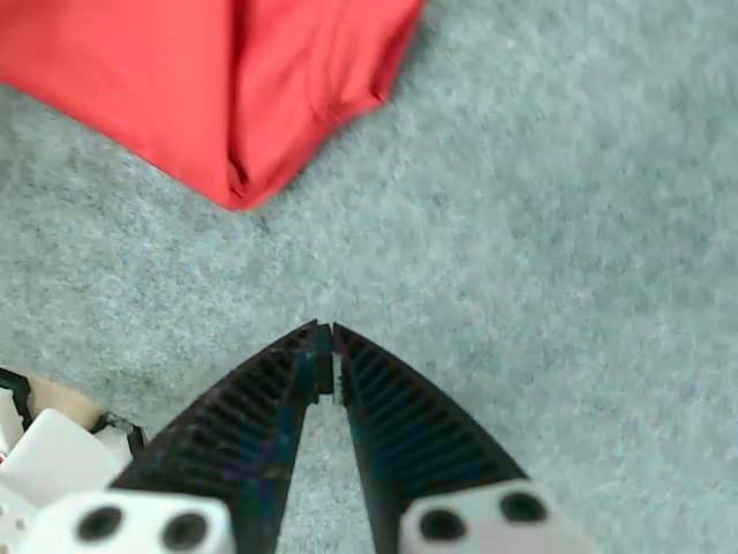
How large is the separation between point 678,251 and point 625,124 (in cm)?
7.0

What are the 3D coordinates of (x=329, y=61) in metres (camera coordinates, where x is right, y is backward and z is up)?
(-0.011, -0.177, 0.070)

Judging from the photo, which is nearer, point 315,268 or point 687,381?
point 315,268

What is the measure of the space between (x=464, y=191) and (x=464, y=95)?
40 millimetres

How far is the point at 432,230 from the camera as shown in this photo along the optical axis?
234mm

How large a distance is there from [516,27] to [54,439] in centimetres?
25.4

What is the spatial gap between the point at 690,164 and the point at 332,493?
24.0 cm

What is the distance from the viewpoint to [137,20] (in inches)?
7.14

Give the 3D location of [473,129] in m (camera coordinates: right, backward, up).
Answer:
(0.046, -0.219, 0.058)

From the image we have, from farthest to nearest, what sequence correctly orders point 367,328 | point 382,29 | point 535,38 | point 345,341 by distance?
1. point 367,328
2. point 535,38
3. point 382,29
4. point 345,341

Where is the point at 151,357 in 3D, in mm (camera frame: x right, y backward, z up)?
(-99, -247, -41)

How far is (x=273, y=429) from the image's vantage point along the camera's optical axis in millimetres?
96

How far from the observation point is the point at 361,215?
9.01 inches

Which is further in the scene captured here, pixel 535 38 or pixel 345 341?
pixel 535 38

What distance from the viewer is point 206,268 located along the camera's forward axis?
233 millimetres

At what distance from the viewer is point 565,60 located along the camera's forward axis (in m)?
0.21

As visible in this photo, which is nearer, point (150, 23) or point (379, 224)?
point (150, 23)

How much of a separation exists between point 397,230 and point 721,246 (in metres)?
0.16

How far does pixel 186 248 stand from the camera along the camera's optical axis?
0.23m

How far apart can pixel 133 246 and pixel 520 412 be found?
0.681ft

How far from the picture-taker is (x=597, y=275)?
0.25 m

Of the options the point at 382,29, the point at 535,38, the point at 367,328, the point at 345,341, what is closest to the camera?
the point at 345,341

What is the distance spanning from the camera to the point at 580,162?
229 mm
